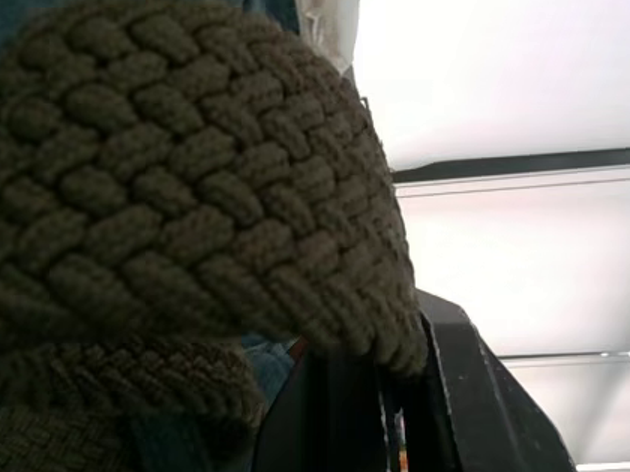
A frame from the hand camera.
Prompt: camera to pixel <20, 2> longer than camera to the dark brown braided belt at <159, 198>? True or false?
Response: True.

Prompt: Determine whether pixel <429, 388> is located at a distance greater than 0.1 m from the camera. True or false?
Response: False.

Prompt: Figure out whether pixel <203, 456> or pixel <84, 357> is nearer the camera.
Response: Pixel <84, 357>.

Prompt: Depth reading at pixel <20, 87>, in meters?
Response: 0.064 m.

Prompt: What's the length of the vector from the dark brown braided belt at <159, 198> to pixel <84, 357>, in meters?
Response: 0.031 m.

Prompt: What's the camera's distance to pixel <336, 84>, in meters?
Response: 0.077 m.

